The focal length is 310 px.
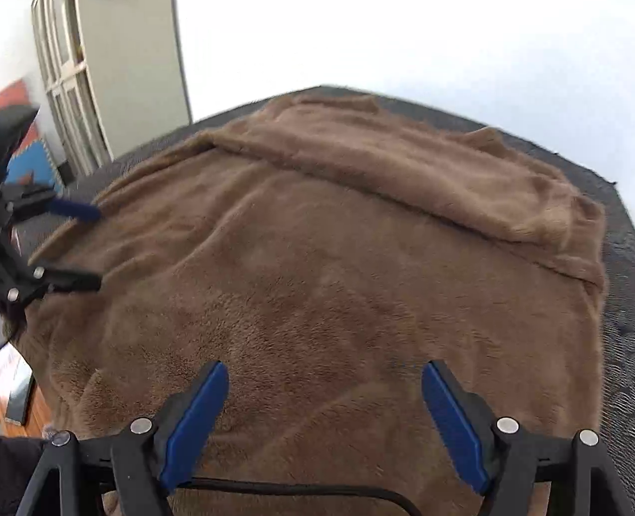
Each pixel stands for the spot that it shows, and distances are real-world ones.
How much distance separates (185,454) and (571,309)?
0.244 meters

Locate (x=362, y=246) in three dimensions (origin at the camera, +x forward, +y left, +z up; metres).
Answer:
(0.216, -0.031, 0.008)

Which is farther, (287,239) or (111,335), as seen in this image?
(287,239)

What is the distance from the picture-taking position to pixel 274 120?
14.97 inches

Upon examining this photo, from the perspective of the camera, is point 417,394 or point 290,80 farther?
point 290,80

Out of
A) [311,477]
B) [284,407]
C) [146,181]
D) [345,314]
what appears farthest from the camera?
[146,181]

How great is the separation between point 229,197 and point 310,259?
0.106 m

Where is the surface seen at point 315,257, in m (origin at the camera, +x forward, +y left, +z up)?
(0.208, 0.001, 0.000)

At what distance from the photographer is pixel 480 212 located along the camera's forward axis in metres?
0.222

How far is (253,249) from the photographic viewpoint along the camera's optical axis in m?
0.212

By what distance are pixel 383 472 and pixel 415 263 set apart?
137mm

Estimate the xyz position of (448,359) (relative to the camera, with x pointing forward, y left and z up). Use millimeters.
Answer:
(148, -70, -53)

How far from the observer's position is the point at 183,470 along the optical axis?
60 mm

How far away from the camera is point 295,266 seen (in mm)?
202

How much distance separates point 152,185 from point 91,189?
0.138 m

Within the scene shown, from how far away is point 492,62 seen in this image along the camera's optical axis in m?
0.474

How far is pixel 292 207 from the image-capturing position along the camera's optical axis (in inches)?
9.92

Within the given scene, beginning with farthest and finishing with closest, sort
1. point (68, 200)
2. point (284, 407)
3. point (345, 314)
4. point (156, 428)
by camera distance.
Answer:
point (68, 200), point (345, 314), point (284, 407), point (156, 428)

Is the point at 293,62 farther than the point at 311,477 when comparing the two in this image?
Yes

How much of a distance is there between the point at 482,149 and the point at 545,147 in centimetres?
29.4

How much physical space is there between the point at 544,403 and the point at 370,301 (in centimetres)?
12.1

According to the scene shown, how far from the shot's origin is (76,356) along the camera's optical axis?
140 mm

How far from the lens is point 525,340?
153 mm
